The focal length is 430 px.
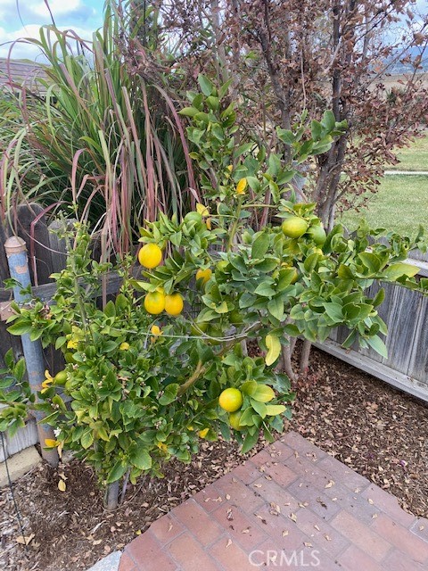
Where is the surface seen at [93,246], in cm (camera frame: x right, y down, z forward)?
(-58, -19, 206)

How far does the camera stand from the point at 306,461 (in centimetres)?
230

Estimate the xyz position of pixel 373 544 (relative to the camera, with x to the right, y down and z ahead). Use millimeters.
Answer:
(690, 1124, 1863)

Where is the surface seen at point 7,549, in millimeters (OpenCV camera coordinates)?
(-864, 1103, 1798)

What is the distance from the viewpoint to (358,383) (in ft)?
9.62

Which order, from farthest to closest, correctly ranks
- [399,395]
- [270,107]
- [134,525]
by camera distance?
[399,395] > [270,107] > [134,525]

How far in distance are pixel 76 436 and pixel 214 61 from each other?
1736mm

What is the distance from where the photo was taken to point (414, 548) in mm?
1855

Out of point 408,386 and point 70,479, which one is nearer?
point 70,479

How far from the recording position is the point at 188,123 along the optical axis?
82.4 inches

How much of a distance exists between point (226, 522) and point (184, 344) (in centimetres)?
91

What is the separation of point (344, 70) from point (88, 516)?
7.73 ft

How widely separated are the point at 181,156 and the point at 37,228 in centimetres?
82

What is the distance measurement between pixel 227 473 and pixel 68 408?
88 cm

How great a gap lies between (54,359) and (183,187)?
3.63 ft

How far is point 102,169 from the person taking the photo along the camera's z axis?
80.7 inches

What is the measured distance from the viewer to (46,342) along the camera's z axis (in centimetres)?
166

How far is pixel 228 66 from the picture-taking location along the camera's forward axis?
203cm

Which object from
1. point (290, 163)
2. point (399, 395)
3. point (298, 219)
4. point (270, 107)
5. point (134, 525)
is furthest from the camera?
point (399, 395)

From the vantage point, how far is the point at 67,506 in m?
1.97

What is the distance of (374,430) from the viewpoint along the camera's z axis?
99.7 inches

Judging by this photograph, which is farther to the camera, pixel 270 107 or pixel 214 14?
pixel 270 107
